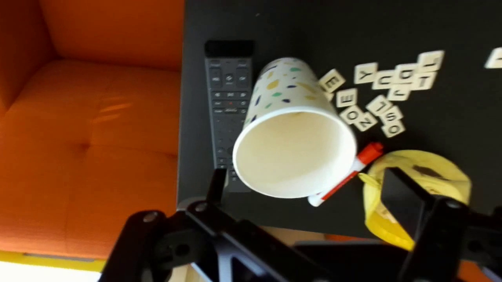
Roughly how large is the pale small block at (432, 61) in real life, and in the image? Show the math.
True size ~ 2.3 cm
Opposite edges: (417, 63), (442, 60)
Apparent size = sqrt((442 - 417)**2 + (63 - 60)**2) = 25 px
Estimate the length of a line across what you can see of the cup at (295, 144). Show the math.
True size ~ 9.9 cm
Opposite edges: (278, 197), (317, 83)
Apparent size = sqrt((317 - 278)**2 + (197 - 83)**2) = 120 px
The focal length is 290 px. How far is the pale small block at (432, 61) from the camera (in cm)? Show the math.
Depth = focal length * true size / apparent size = 290 * 2.3 / 25 = 26.7 cm
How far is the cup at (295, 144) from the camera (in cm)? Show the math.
Depth = focal length * true size / apparent size = 290 * 9.9 / 120 = 23.9 cm
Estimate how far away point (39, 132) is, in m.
0.62
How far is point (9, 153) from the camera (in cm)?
59.9
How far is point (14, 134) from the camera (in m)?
0.62
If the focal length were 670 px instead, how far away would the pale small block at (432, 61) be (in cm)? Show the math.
Depth = focal length * true size / apparent size = 670 * 2.3 / 25 = 61.6 cm
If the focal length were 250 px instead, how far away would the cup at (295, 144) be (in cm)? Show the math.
Depth = focal length * true size / apparent size = 250 * 9.9 / 120 = 20.6 cm
